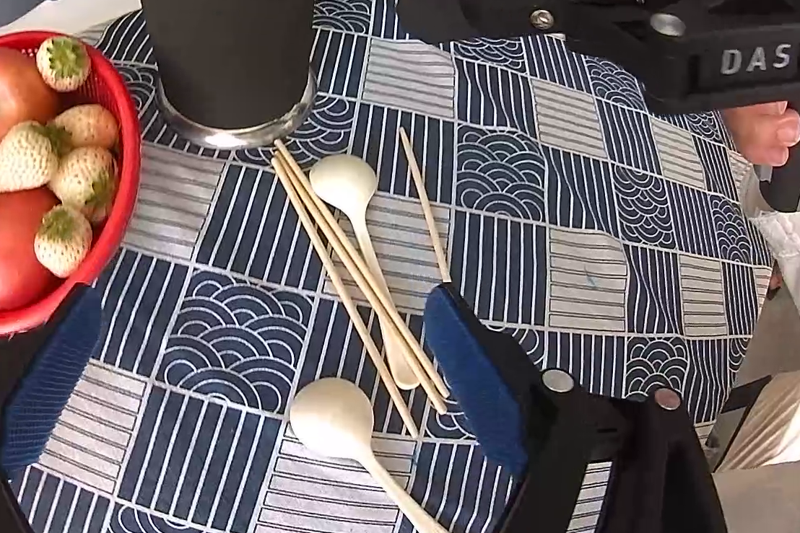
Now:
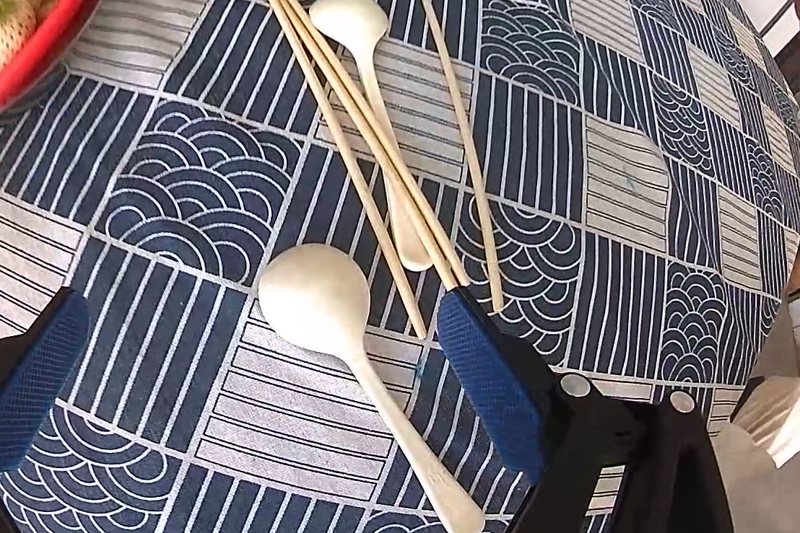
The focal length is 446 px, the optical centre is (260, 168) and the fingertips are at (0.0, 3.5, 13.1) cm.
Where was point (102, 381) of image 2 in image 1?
[176, 491]
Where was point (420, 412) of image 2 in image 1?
[418, 489]
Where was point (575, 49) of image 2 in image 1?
[541, 166]
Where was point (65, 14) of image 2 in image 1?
[117, 224]
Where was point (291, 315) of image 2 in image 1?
[315, 430]
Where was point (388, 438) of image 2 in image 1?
[395, 509]
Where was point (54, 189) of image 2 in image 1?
[116, 347]
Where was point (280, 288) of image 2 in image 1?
[304, 412]
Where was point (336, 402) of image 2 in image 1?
[354, 488]
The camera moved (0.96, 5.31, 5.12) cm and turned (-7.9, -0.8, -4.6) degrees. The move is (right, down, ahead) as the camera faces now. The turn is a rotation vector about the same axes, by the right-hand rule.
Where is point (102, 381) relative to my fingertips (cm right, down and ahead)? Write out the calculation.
In image 1: (176, 491)
Lens distortion: too large to triangulate
Depth ≈ 15.6 cm
Right of the camera ≈ -6.3 cm
Down from the camera ≈ 8.6 cm
Offset = (right, down, depth) - fingertips = (-6.3, 8.6, 15.6) - (0.0, 3.5, 13.1) = (-6.3, 5.1, 2.5) cm
Would closing now pinch that exact spot? no
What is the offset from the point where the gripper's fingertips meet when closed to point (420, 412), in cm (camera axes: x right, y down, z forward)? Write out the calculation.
In image 1: (418, 489)
Lens distortion: too large to triangulate
Depth ≈ 15.1 cm
Right of the camera ≈ 6.4 cm
Down from the camera ≈ 9.8 cm
Offset = (right, down, depth) - fingertips = (6.4, 9.8, 15.1) - (0.0, 3.5, 13.1) = (6.4, 6.3, 2.0) cm
Would closing now pinch that exact spot? no
